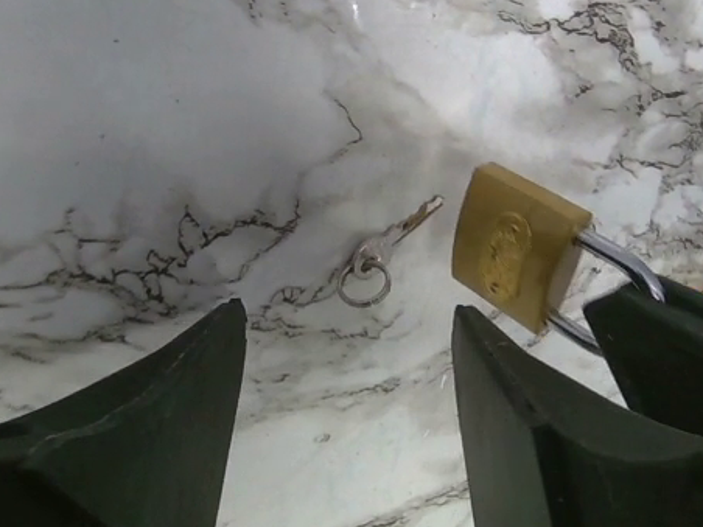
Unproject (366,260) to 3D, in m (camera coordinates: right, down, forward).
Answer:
(0.004, -0.001, 0.178)

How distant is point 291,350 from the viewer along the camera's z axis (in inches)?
7.10

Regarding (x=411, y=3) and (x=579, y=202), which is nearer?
(x=411, y=3)

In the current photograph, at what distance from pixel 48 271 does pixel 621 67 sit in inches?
7.06

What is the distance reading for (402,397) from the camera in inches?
8.63

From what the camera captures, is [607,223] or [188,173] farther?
[607,223]

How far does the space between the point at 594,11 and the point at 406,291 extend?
0.102 metres

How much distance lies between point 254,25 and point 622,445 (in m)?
0.107

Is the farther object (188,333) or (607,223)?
(607,223)

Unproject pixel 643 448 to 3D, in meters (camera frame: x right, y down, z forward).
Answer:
(0.032, 0.021, 0.067)

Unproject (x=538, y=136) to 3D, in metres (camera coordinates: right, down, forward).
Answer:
(0.060, -0.041, 0.191)

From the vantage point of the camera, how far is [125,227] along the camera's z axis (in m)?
0.137

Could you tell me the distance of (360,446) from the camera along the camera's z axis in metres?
0.221

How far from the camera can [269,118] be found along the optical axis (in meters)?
0.141

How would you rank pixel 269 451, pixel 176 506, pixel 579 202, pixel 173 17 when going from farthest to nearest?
pixel 579 202 > pixel 269 451 > pixel 173 17 > pixel 176 506

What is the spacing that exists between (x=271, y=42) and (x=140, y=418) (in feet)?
0.281

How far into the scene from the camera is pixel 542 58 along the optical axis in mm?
175

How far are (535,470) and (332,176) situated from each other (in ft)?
0.325

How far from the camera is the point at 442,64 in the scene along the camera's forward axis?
0.519 feet

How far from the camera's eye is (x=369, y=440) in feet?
0.727

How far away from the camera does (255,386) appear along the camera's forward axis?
0.590 feet

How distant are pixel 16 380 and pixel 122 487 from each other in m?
0.080

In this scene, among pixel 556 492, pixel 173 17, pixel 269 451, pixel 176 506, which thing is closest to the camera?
pixel 556 492
